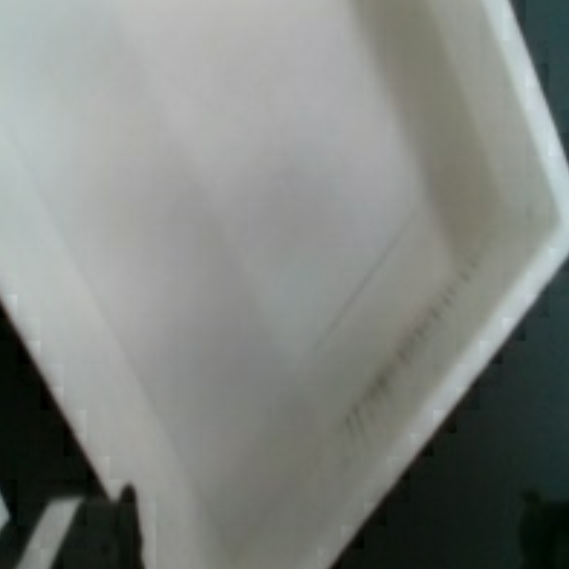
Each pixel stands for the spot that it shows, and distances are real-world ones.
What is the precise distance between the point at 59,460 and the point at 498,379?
0.21 m

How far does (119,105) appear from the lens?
120 millimetres

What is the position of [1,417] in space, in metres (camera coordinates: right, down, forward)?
(-0.129, 0.034, 0.213)

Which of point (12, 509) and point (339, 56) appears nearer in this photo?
point (339, 56)

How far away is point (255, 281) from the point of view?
0.13 m

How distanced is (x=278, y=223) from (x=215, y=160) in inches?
0.77

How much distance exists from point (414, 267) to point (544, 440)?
0.15 metres

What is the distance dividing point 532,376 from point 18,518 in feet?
0.83

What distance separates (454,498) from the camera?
9.23 inches

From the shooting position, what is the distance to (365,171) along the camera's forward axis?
0.12 meters

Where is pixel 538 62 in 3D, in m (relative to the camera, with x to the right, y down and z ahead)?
(0.120, -0.059, 0.213)

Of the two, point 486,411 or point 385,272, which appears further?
point 486,411

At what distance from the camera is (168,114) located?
0.12 meters

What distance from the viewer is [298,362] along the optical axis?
0.13 m

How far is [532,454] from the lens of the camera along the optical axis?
235 mm

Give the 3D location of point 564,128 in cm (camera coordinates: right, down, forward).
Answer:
(13.5, -4.2, 21.7)

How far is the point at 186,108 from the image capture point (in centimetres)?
12.1

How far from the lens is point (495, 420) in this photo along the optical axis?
231 mm

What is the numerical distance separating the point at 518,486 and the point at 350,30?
0.18 meters

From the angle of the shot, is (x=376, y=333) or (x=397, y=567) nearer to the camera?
(x=376, y=333)

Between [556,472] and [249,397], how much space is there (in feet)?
0.63
